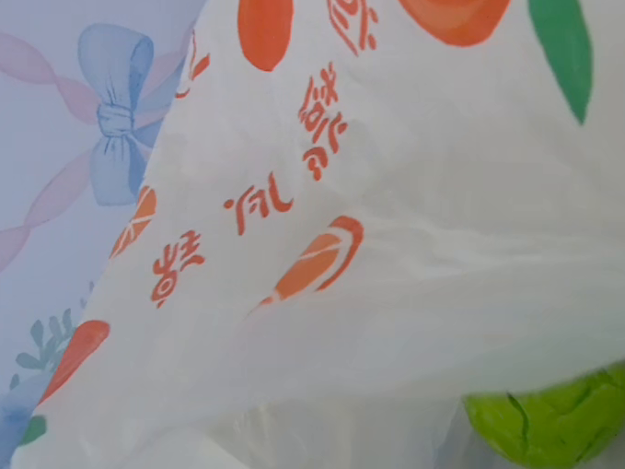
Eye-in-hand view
Q: Which lies at the greater depth: the point at (591, 450) or the point at (82, 43)?
A: the point at (82, 43)
Q: What is the depth value of the point at (80, 98) in inches?
A: 20.7 in
Q: What's the depth to the point at (341, 64) in inches?
A: 9.3 in
Q: How much distance lies between the point at (80, 98) and the point at (591, 450), point to point in inches?
A: 17.8 in
Q: Depth reading at the point at (512, 432) in inches?
A: 9.5 in
Q: Say how far the point at (341, 64) is from the point at (82, 43). [inches]
A: 13.8 in
